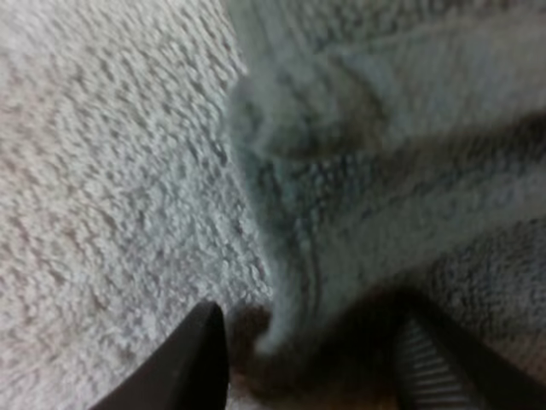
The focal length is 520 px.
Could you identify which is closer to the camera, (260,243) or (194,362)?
(194,362)

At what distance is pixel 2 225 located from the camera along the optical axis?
105 mm

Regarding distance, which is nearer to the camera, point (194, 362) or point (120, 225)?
point (194, 362)

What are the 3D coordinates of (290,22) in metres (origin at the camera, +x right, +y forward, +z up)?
(0.001, 0.096, 0.035)

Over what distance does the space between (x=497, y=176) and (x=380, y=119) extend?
0.027m

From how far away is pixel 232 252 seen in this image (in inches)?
4.27

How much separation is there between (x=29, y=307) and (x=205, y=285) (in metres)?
0.036

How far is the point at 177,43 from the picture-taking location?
10.3 centimetres

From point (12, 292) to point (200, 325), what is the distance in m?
0.043

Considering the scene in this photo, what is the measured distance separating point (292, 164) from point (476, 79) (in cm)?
3.7

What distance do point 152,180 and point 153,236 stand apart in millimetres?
11

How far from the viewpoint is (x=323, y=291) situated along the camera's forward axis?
0.105 meters

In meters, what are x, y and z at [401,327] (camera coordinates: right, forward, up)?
(0.023, 0.103, -0.022)

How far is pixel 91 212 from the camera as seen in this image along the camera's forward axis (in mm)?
106

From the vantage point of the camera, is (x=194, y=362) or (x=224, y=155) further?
(x=224, y=155)

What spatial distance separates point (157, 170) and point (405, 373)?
63 millimetres

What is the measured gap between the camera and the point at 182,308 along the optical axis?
0.107 metres

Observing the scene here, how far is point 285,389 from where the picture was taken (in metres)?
0.110

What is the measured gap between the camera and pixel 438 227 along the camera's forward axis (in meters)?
0.106

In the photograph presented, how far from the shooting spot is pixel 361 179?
0.100 metres

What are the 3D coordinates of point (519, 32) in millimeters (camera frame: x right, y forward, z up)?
(43, 95, 33)
